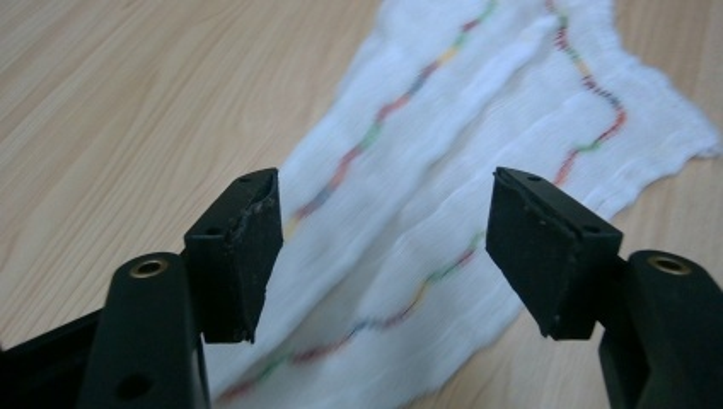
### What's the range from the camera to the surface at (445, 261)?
15.4 cm.

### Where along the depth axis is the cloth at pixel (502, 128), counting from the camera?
17.8 cm.

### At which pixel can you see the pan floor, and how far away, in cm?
Not found.

